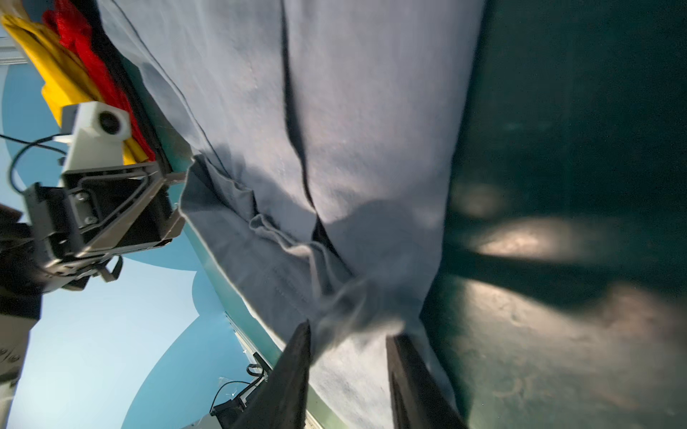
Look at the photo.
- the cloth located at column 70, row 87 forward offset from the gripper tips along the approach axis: 27.2 cm
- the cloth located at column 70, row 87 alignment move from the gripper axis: left by 34.1 cm / up by 7.2 cm
